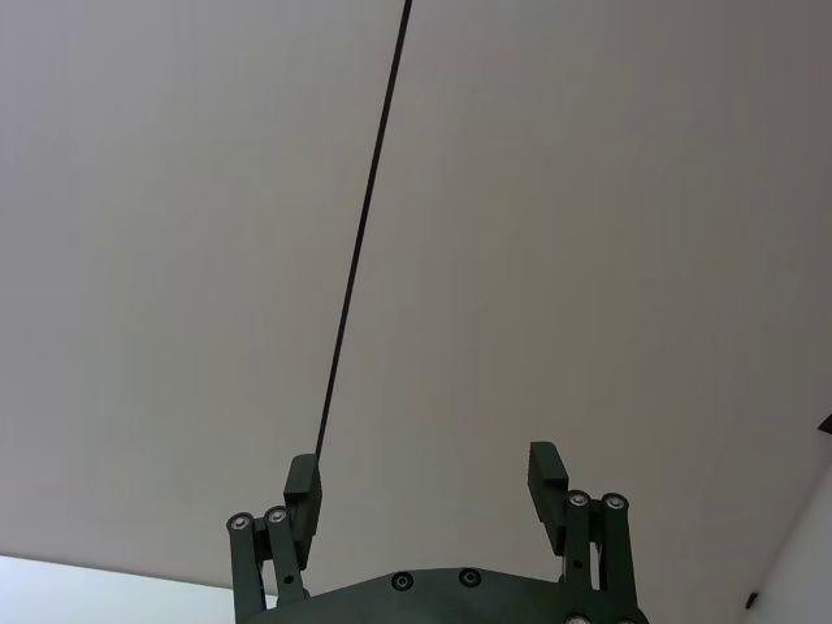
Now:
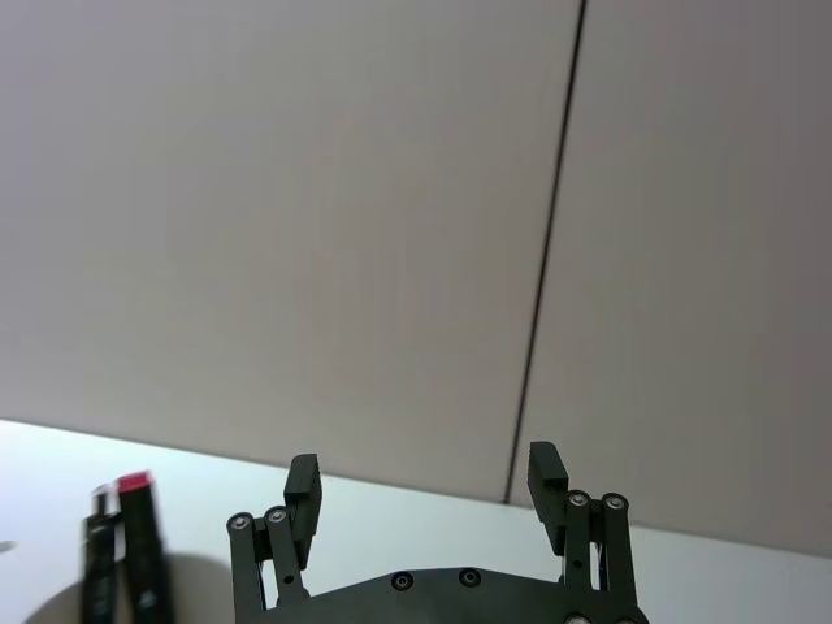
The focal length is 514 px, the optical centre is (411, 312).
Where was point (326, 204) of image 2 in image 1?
[116, 306]
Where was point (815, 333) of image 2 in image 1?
hidden
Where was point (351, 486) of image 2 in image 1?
[130, 579]
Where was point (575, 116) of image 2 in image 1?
[359, 262]
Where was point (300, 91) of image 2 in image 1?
[92, 197]
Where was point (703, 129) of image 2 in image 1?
[466, 290]
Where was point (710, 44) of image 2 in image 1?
[471, 224]
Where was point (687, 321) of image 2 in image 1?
[451, 442]
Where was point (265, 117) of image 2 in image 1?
[51, 215]
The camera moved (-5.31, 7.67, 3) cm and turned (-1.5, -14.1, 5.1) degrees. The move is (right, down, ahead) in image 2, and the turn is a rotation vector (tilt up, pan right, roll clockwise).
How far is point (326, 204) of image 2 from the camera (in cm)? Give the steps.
In image 1: (116, 306)
Lens distortion: small
Without the rotation = (116, 306) rotated by (1.5, 14.1, -5.1) degrees = (266, 312)
Shift in y = 312 - 204 = 108 px
Pixels from centre = 312 - 312 = 0 px
Depth = (focal length * move down - pixels from centre * move ahead) / shift = (514 * 7.67 - 0 * 3) / 108 = (3942.38 - 0) / 108 = 3942.38 / 108 = 36.5 cm
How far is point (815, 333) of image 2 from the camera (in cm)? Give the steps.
In image 1: hidden, so can't triangulate
Depth by eye: about 33.1 cm
